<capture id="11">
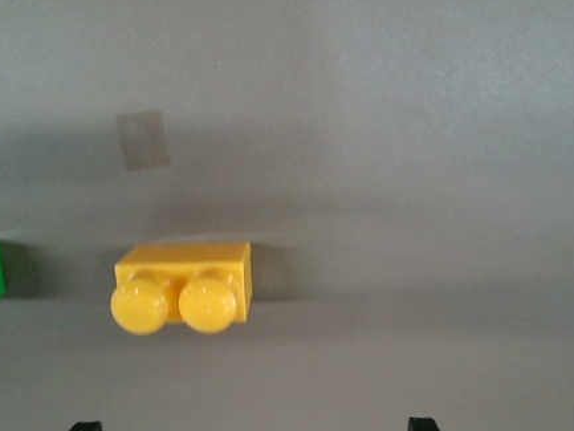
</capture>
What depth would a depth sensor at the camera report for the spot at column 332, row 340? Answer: 29.5 centimeters.
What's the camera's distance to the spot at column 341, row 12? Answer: 25.7 centimeters.
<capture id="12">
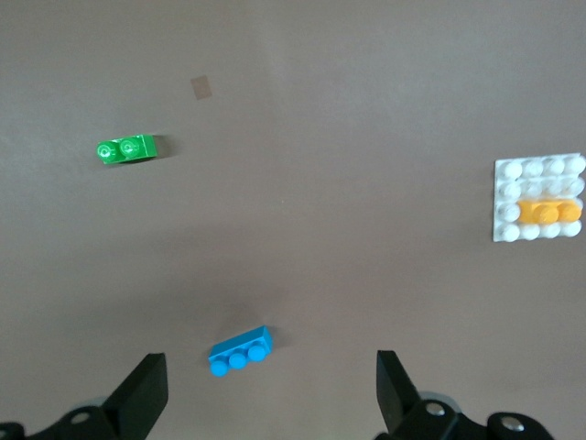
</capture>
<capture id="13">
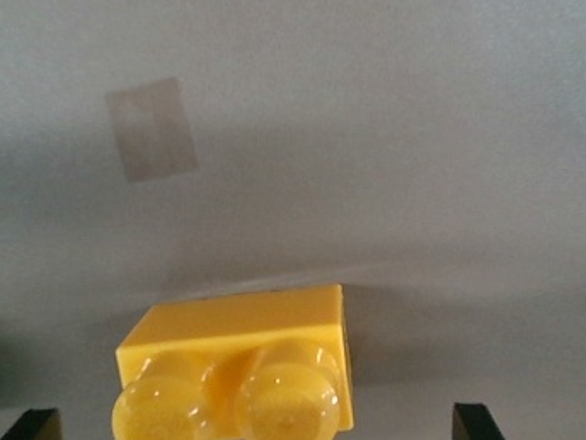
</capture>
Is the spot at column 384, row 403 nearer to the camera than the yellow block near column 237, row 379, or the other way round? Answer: The yellow block near column 237, row 379.
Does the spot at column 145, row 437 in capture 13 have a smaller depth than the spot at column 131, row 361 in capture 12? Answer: Yes.
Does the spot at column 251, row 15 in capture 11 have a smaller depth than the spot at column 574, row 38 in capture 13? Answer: No.
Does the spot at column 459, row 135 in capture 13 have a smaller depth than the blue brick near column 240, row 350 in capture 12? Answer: Yes.
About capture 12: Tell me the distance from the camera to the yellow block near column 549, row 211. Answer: 49.4 centimeters.
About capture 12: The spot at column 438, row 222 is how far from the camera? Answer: 55.5 centimeters.
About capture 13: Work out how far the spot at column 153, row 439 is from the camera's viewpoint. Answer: 17.1 centimeters.
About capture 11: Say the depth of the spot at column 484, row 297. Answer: 28.9 centimeters.
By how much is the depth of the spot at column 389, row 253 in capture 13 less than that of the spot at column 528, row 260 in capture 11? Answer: 7.0 centimeters.
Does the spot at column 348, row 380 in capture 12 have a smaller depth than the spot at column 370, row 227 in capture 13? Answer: No.
